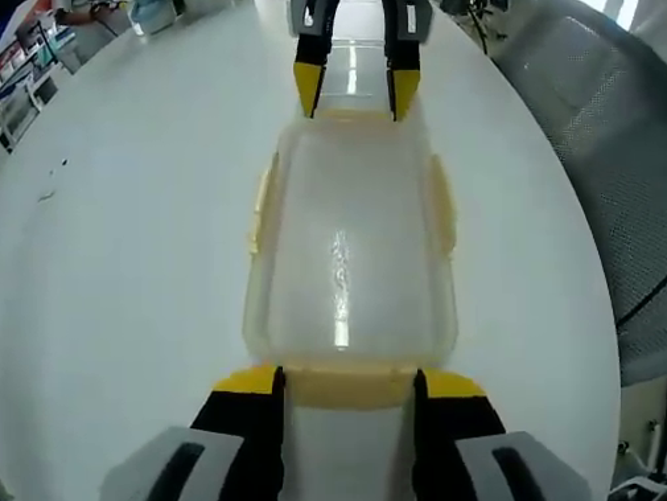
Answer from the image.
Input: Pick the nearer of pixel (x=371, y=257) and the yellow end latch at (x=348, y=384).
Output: the yellow end latch at (x=348, y=384)
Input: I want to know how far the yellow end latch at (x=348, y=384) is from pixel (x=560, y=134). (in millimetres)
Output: around 327mm
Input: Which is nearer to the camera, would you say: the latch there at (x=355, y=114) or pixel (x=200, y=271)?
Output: pixel (x=200, y=271)
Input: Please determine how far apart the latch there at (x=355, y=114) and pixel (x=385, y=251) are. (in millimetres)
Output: around 128mm
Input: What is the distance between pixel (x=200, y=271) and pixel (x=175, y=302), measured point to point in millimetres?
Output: around 25mm
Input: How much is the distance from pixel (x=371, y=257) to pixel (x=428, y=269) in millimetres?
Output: around 33mm
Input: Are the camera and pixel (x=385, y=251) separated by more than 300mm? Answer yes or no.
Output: no
